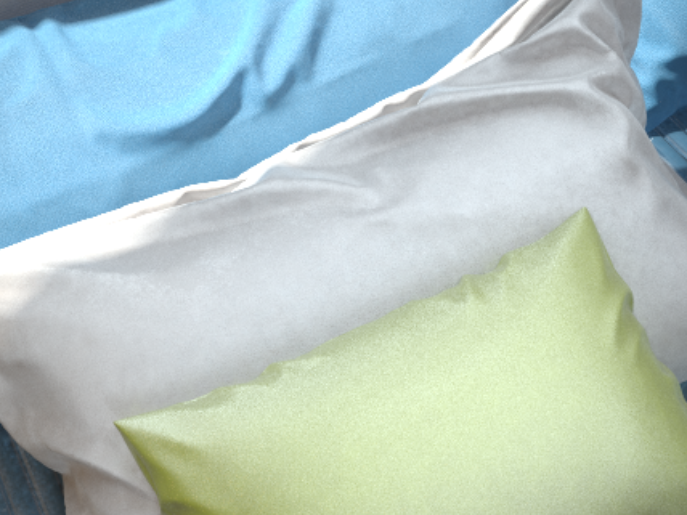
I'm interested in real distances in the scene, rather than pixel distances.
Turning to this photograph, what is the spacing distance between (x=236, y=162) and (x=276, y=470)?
0.37 metres

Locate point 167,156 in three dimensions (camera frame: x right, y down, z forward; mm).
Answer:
(-173, -101, 1391)

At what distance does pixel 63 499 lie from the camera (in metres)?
1.38

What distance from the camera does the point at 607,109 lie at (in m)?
1.35

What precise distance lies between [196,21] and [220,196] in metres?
0.24

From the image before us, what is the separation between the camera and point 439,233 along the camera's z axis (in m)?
1.29

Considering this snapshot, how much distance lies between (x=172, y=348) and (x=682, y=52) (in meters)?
0.71

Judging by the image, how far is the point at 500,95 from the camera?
1341mm

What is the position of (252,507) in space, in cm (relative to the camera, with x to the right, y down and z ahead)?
(-7, 20, 116)

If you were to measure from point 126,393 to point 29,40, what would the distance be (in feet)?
1.30

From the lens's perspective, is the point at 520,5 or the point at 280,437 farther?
the point at 520,5

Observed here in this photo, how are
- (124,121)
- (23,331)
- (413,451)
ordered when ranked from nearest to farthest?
1. (413,451)
2. (23,331)
3. (124,121)

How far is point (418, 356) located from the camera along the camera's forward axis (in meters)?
1.20

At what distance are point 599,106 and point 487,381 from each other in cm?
32

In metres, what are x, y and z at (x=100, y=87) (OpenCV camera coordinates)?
(-0.24, -0.17, 1.39)

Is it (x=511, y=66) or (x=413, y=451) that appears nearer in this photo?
(x=413, y=451)

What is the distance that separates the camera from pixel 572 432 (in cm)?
118

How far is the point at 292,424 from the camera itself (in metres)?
1.18

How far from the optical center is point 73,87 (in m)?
1.39

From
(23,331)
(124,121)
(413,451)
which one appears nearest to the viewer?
(413,451)

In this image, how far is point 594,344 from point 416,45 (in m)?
0.42

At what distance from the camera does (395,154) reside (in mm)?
1333

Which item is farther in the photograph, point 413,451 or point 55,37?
point 55,37
